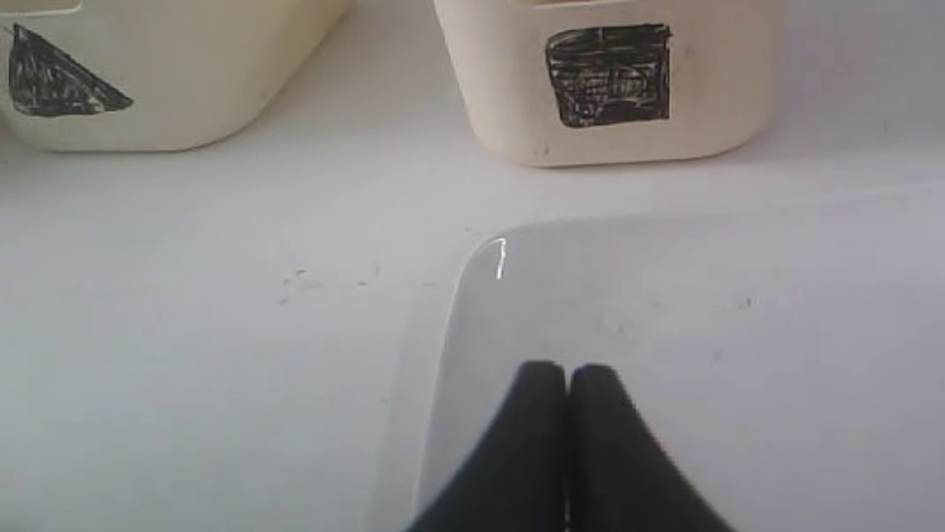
Q1. How far away along the pointing direction is the white plate at 797,329 from the gripper fingertips? No need to be exact.
A1. That'd be 20 cm.

Q2. Should the hand be moved left or right to match up with the white plate at 797,329?
A2. Right.

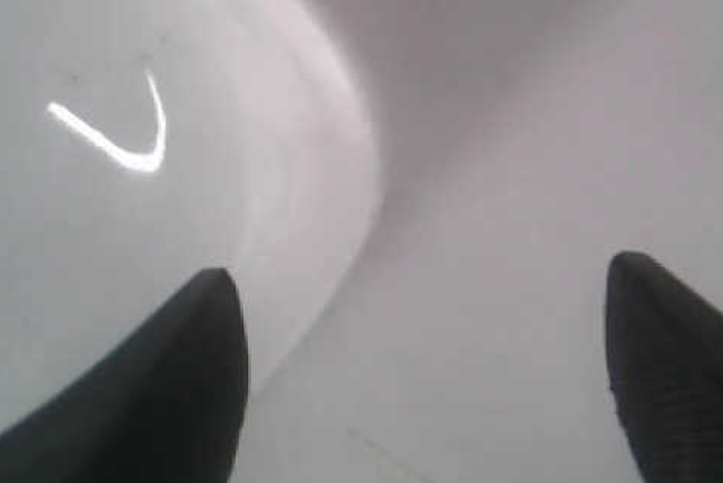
Q3. How far away along the pointing direction is the plate at 73,12 from the gripper fingertips? No need to be exact.
A3. That'd be 7 cm.

Q4. Should the hand be moved left or right to match up with the plate at 73,12?
A4. Left.

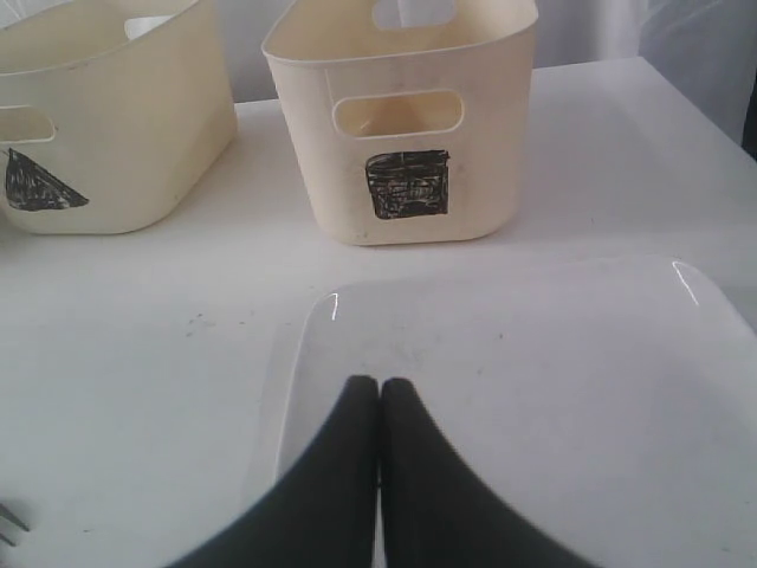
Q5. How far away along the pointing direction is the large white plate at 532,391 from the gripper fingertips? No need to be exact.
A5. That'd be 17 cm.

Q6. Should the hand be moved left or right to match up with the large white plate at 532,391?
A6. Right.

